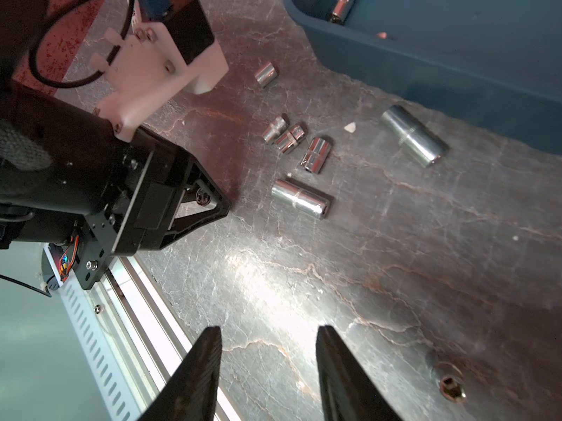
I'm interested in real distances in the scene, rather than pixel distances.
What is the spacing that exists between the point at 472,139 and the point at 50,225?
1.421ft

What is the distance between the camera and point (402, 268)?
17.5 centimetres

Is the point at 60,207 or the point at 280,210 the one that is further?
the point at 280,210

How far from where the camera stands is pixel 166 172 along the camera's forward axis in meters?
0.14

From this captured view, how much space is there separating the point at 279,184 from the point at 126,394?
0.869ft

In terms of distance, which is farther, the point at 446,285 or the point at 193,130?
the point at 193,130

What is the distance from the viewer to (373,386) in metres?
0.07

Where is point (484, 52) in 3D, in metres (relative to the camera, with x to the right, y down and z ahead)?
(0.141, -0.103, 0.174)

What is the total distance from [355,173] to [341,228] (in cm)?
4.4

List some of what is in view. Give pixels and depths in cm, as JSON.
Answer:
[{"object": "loose sockets", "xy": [300, 198], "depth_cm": 19.3}, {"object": "upright socket", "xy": [450, 386], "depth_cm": 13.5}]

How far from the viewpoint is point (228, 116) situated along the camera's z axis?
0.25 m

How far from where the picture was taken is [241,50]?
0.851ft

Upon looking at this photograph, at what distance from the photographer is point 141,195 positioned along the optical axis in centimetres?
13.0

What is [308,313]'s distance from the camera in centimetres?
19.3

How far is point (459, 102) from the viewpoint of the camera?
153 millimetres

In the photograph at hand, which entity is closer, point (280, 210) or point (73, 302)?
point (280, 210)

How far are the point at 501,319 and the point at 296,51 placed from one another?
25.2 cm

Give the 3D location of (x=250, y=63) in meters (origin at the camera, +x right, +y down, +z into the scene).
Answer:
(-0.034, -0.149, 0.252)
